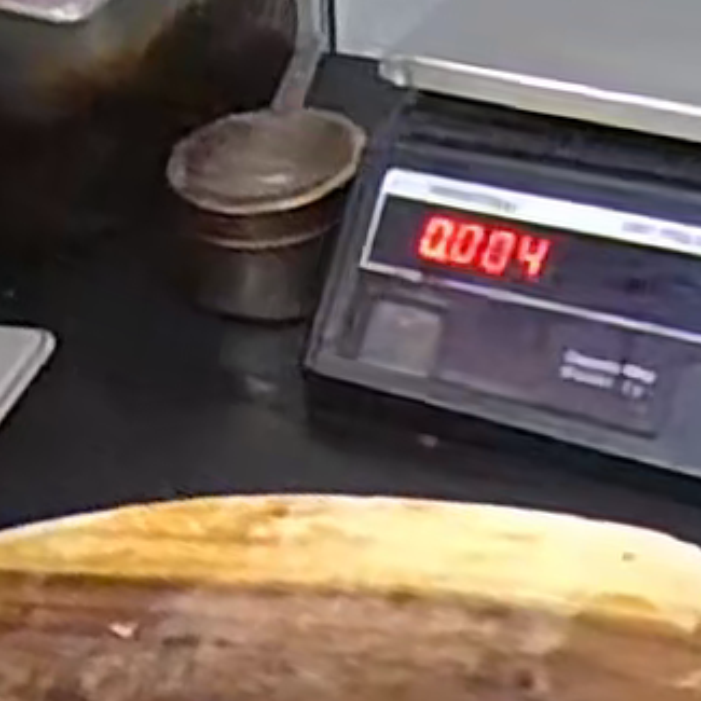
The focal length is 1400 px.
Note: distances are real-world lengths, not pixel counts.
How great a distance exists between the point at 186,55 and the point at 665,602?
0.360m

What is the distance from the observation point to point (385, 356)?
1.832ft

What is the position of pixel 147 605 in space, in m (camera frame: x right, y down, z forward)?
(-0.068, 0.086, 0.464)

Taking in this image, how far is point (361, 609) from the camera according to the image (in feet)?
1.509

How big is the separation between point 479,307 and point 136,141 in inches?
7.94

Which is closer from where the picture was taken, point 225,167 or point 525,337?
point 525,337

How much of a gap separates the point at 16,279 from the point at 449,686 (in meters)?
0.349

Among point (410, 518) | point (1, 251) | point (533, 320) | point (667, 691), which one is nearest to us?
point (667, 691)

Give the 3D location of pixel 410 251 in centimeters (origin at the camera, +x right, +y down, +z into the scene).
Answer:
(2.3, -3.9, 56.2)

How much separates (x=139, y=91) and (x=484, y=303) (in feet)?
0.678

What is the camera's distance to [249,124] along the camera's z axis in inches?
25.19

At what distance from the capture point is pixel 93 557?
19.19 inches

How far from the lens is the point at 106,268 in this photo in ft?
2.168

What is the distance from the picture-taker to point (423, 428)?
0.545 metres

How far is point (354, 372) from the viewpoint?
56.2 cm

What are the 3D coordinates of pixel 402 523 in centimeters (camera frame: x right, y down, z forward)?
(1.8, 6.0, 48.5)

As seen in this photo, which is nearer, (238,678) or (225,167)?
(238,678)

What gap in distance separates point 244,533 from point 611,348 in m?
0.152

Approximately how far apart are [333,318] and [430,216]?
0.182 ft

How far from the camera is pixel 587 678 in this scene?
43.3 centimetres

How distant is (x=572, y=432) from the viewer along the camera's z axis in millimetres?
524

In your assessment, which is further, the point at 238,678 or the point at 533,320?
the point at 533,320

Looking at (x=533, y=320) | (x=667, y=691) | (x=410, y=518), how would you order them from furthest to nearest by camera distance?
(x=533, y=320), (x=410, y=518), (x=667, y=691)
